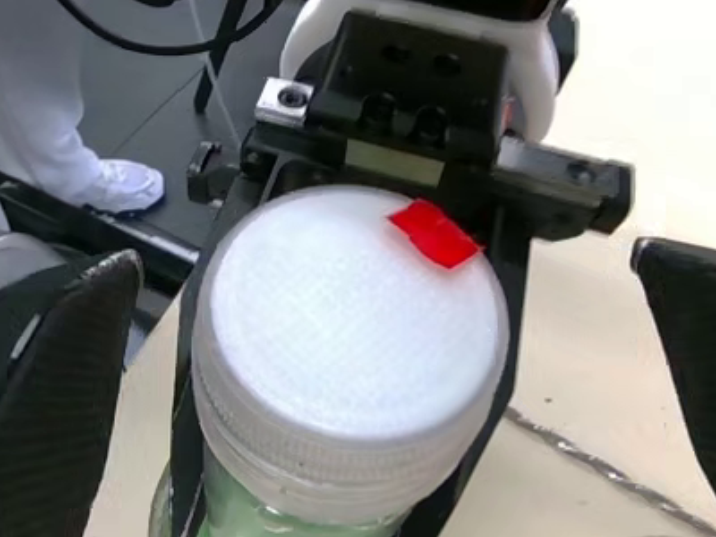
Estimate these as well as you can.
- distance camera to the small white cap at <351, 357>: 9cm
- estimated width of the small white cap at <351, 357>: 4cm
